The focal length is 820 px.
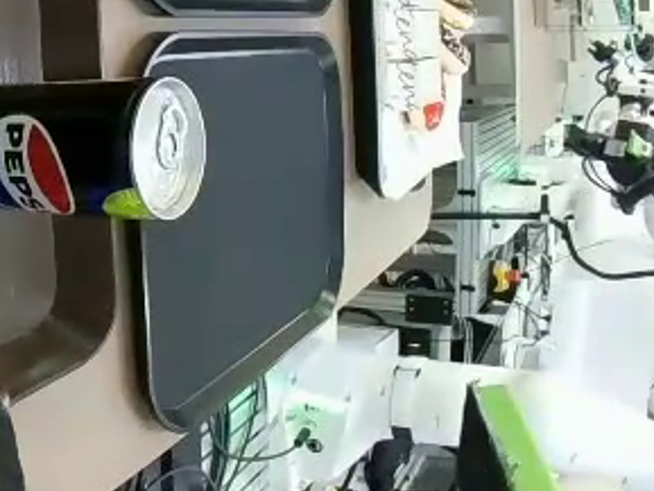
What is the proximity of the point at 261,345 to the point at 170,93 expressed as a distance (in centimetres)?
39.0

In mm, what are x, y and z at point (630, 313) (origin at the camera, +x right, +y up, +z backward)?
(1281, -302, -3306)

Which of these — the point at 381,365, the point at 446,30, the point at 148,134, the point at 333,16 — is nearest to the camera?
the point at 148,134

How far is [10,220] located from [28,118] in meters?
0.111

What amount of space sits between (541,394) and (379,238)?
268 mm

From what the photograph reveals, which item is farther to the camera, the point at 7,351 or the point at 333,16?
the point at 333,16

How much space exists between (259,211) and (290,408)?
0.531 metres

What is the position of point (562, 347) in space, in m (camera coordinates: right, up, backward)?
(0.998, -0.437, -3.368)

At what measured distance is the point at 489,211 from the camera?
270.9cm

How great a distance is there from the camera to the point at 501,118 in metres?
2.621

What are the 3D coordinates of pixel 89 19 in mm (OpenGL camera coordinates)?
(-117, 112, -385)

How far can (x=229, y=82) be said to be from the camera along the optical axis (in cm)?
56.9

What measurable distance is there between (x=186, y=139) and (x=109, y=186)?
40 mm

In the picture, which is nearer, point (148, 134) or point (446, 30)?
point (148, 134)

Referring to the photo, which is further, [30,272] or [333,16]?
[333,16]

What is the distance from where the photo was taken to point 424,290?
286.4 centimetres

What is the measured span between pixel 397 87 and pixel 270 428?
49.3cm

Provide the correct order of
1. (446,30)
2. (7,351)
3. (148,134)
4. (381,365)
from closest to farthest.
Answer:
(148,134)
(7,351)
(446,30)
(381,365)

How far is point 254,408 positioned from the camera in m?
1.020

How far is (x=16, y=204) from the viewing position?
11.71 inches

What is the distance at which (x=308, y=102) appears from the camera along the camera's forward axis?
27.76 inches

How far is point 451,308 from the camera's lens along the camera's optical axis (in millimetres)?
2855

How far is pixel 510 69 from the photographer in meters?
2.494
